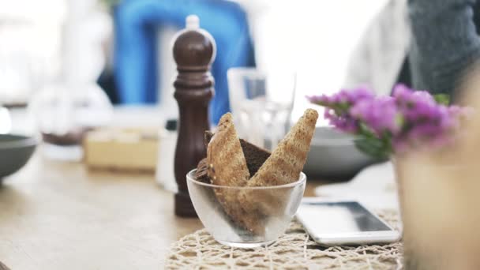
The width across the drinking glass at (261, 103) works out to 76 millimeters.
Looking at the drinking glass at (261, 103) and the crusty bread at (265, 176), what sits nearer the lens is the crusty bread.
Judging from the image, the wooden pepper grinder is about 214 millimeters long.
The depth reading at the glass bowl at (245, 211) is 803 millimeters.
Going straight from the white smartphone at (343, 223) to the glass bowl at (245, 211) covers 134 millimeters.
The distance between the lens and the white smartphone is 892 millimeters.
